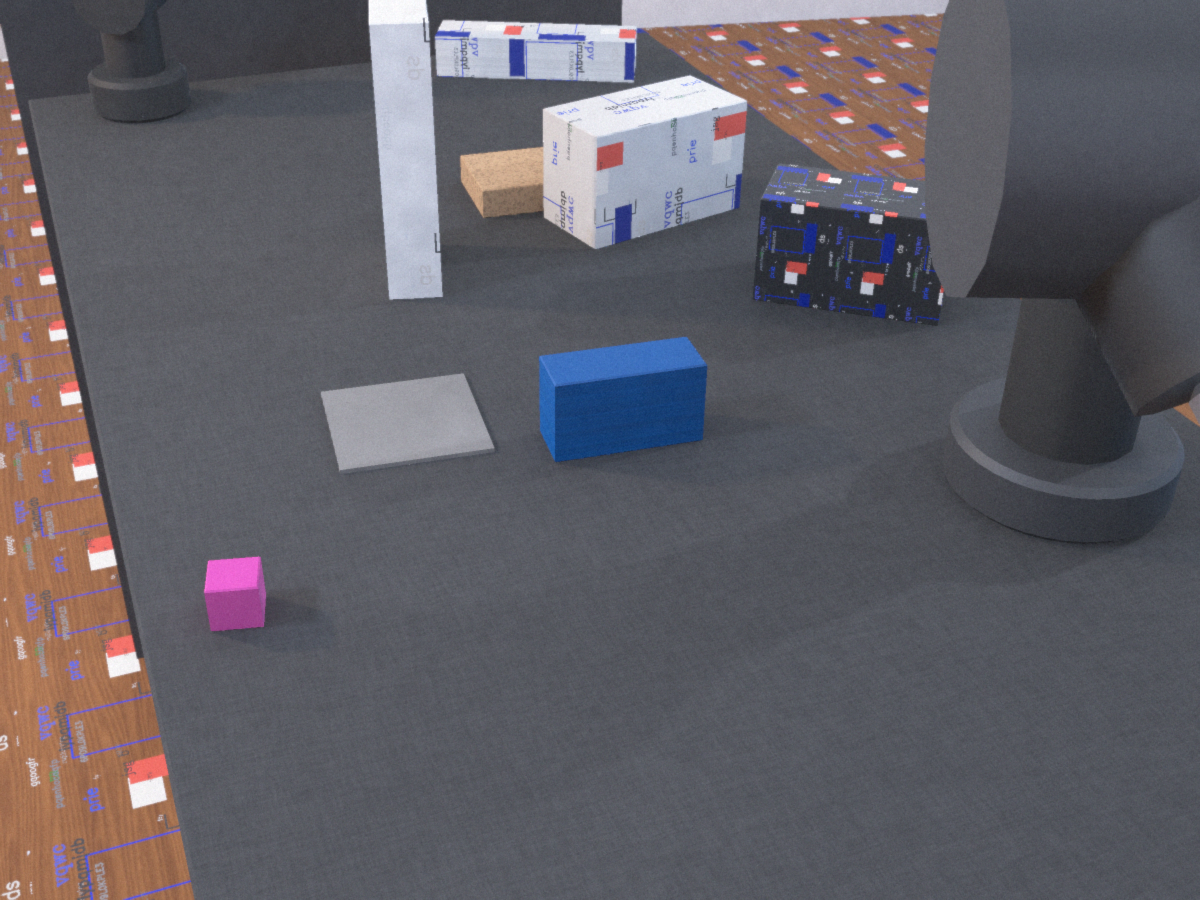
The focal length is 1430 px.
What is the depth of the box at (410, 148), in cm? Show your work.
True span ~ 3.5 cm
Endpoints: (378, 150), (434, 147)
Span in pixels = sqrt((434 - 378)**2 + (150 - 147)**2) = 56 px
Depth = focal length * true span / span in pixels = 1430 * 3.5 / 56 = 89.4 cm
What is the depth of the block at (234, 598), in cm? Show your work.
True span ~ 3.2 cm
Endpoints: (232, 559), (237, 628)
Span in pixels = sqrt((237 - 232)**2 + (628 - 559)**2) = 69 px
Depth = focal length * true span / span in pixels = 1430 * 3.2 / 69 = 66.3 cm
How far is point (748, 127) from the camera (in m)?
1.243
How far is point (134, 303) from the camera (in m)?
0.951
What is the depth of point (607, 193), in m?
1.012
